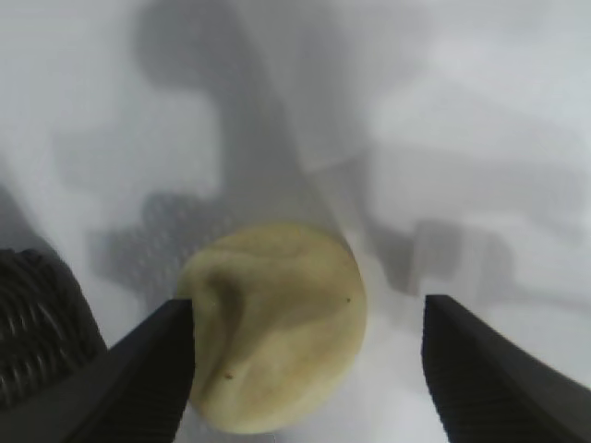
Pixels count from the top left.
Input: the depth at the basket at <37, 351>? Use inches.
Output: Approx. 6.8 inches
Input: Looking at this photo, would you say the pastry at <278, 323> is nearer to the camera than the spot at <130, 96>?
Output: Yes
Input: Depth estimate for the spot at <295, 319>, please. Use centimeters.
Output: Approx. 12.7 centimeters
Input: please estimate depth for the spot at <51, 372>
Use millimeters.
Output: Approx. 174 millimeters
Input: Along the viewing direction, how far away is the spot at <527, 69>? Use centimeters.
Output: Approx. 13.1 centimeters
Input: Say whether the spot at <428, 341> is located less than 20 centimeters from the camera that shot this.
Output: Yes
